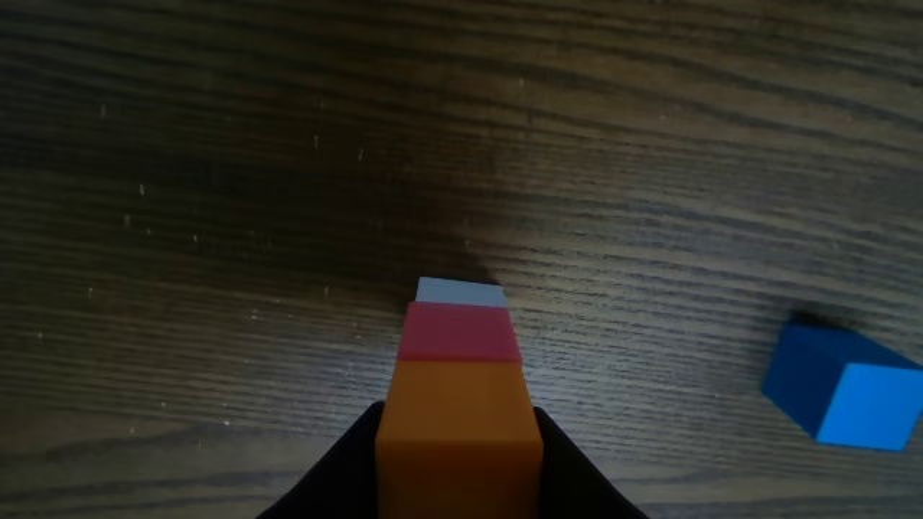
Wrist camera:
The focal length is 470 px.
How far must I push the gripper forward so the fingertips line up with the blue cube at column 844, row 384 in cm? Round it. 4 cm
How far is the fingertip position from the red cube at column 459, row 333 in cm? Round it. 2 cm
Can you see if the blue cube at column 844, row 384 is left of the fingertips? No
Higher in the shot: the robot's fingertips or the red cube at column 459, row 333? The red cube at column 459, row 333
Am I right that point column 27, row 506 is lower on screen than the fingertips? Yes
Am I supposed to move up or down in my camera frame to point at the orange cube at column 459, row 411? Up
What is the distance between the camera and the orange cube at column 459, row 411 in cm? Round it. 8 cm
